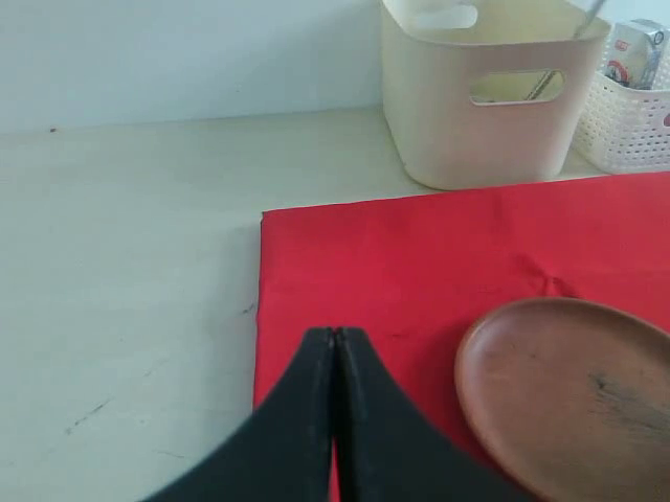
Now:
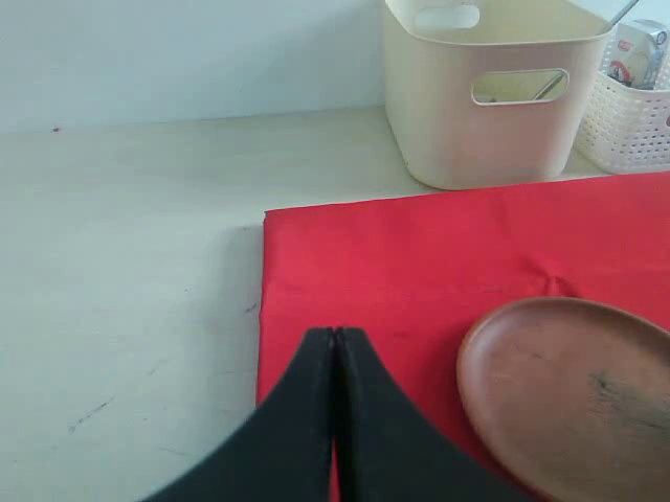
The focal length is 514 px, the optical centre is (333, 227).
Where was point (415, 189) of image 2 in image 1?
[413, 190]
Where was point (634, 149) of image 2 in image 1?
[632, 148]
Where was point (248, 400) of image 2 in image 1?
[246, 401]
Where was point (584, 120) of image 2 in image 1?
[581, 120]
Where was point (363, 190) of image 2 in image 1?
[361, 191]
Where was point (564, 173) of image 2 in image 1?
[562, 173]
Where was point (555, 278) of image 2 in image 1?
[553, 279]
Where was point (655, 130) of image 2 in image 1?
[653, 130]
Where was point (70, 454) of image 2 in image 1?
[67, 456]
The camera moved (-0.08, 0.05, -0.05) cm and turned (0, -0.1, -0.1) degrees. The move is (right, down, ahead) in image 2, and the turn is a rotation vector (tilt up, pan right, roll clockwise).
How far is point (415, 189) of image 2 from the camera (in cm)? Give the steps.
Match in image 1: (413, 190)
Lens distortion: small
Corrected for the turn = (413, 190) rotated by (0, 0.1, 0.1) degrees = (414, 190)
Shift in x = 414 - 415 = -1 px, too small to triangulate
Estimated depth ~ 49.2 cm
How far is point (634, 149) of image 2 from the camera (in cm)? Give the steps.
Match in image 1: (632, 148)
Lens distortion: small
Corrected for the turn = (632, 148) rotated by (0, 0.1, 0.1) degrees = (633, 148)
Shift in x = 633 - 634 = -1 px, too small to triangulate
Estimated depth ~ 49.2 cm
